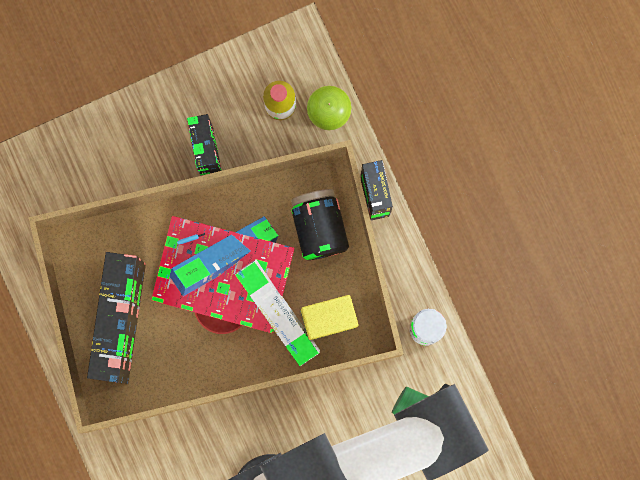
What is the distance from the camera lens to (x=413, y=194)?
4.396 m

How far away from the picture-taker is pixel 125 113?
3.521 metres

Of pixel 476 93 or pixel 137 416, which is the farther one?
pixel 476 93

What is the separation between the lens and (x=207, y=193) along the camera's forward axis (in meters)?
3.503

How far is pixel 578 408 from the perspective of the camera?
14.264 feet

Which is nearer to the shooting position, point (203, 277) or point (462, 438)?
point (462, 438)

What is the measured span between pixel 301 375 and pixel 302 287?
203 millimetres

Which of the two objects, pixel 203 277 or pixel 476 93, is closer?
pixel 203 277

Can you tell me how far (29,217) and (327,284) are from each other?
563mm

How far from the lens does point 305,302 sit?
348.4cm

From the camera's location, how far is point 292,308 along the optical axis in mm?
3483

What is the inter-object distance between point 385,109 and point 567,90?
17.03 inches

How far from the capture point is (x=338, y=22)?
174.60 inches

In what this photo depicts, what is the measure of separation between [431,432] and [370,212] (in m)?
0.709

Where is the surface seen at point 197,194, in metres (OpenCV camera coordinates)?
(-0.230, -0.085, 3.503)

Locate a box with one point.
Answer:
(277, 312)

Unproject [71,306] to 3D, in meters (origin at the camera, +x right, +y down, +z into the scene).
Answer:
(-0.463, 0.124, 3.484)

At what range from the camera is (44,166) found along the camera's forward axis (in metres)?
3.512
